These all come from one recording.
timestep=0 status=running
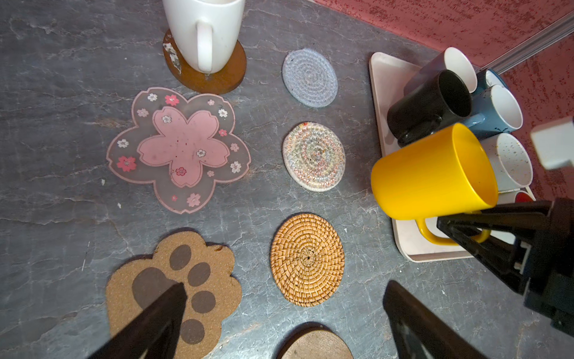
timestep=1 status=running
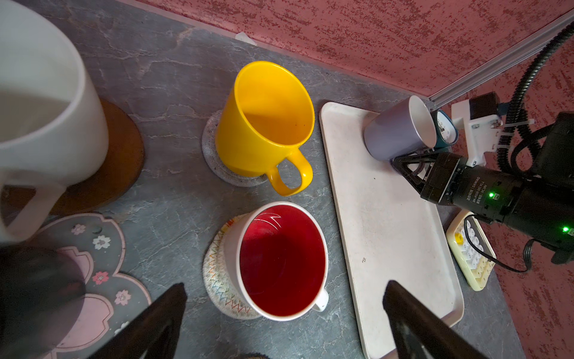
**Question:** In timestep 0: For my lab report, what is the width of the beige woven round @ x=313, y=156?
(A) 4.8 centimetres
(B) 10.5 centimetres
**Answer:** B

